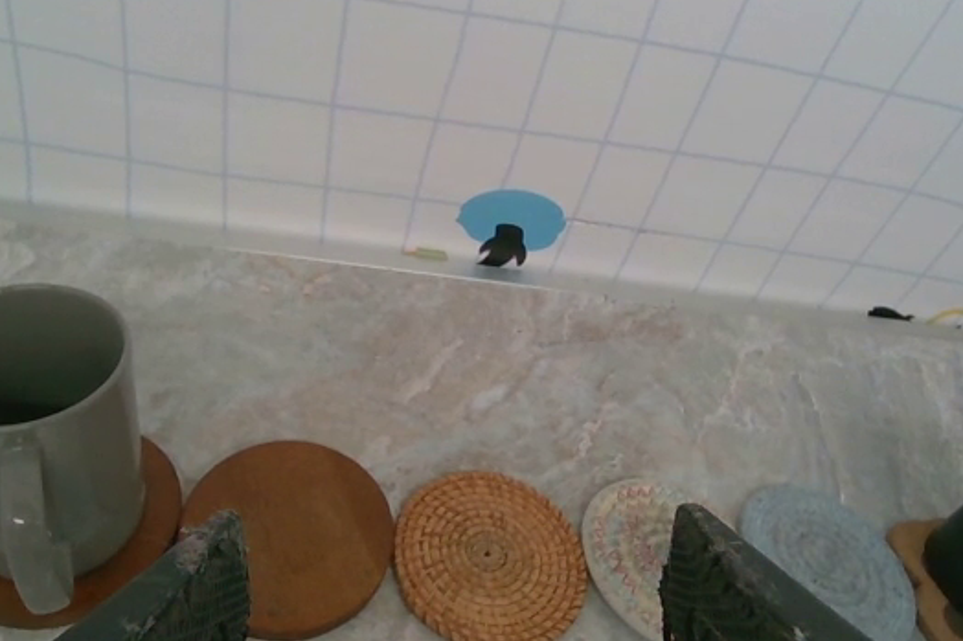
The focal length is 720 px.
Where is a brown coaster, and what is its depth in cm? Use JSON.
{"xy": [315, 515], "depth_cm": 37.9}
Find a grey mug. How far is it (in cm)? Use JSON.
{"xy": [17, 377], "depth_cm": 32.4}
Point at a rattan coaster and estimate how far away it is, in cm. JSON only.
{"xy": [491, 572], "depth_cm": 38.2}
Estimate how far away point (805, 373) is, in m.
0.571
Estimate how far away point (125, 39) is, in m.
0.490
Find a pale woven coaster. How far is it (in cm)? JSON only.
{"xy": [798, 526], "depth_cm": 44.5}
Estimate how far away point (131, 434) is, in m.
0.312
